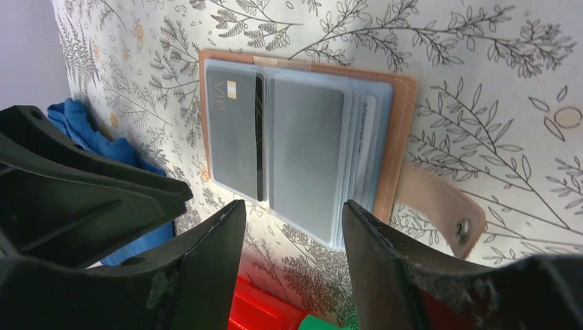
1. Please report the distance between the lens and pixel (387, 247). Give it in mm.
85 millimeters
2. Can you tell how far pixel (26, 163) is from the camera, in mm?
146 millimeters
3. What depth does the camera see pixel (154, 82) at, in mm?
278 millimeters
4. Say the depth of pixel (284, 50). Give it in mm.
172 millimeters
